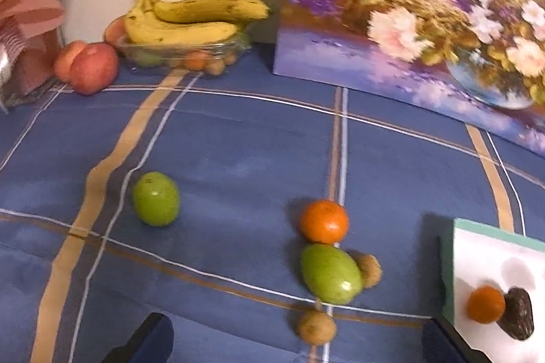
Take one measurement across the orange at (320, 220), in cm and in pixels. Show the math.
Real size ~ 3.8 cm
Edge pixels: (300, 218), (348, 225)
Size in the image = sqrt((348 - 300)**2 + (225 - 218)**2) = 49 px
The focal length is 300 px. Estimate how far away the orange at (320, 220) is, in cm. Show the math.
Distance = focal length * real size / size in the image = 300 * 3.8 / 49 = 23.3 cm
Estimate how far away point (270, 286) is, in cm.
22.7
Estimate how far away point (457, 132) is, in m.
0.36
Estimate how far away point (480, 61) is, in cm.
30.4
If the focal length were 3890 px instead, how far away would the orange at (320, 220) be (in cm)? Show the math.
Distance = focal length * real size / size in the image = 3890 * 3.8 / 49 = 301.7 cm
